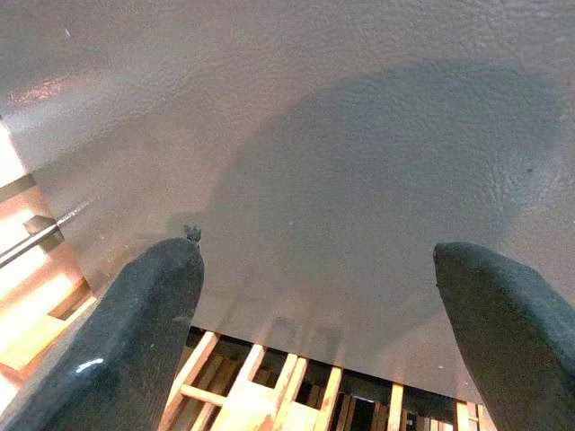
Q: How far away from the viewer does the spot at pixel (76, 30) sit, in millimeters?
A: Close to 187 millimeters.
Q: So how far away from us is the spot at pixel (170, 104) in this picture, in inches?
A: 7.6 inches, roughly.
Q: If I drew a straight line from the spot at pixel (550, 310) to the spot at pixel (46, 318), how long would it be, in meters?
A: Around 0.441 meters.
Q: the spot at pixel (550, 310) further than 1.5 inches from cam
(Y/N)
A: Y
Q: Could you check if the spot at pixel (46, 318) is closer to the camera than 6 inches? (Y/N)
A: N
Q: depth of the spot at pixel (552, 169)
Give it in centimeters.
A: Around 14.5 centimeters.
